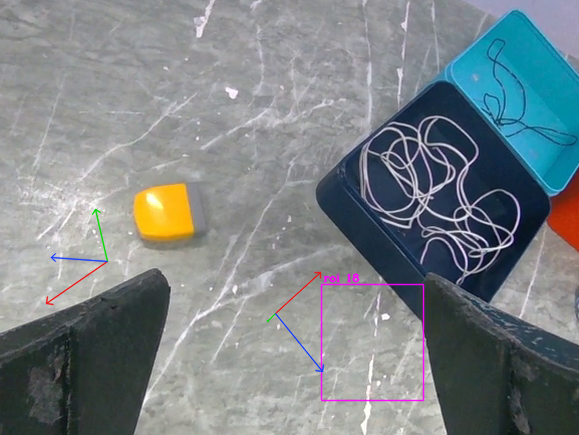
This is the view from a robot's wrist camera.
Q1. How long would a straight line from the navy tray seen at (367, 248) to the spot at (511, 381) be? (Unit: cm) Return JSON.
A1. {"value_cm": 32.2}

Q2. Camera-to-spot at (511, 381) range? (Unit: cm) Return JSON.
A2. {"value_cm": 8.0}

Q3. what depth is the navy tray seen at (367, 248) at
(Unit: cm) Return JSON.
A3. {"value_cm": 40.0}

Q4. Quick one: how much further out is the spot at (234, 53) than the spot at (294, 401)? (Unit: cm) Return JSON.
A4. {"value_cm": 8.5}

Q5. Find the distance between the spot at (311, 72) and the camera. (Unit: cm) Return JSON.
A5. {"value_cm": 46.3}

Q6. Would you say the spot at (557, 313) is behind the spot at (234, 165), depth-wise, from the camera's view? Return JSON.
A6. {"value": true}

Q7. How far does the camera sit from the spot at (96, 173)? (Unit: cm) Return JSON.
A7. {"value_cm": 36.1}

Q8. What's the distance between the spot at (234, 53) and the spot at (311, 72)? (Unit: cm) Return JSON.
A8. {"value_cm": 8.3}

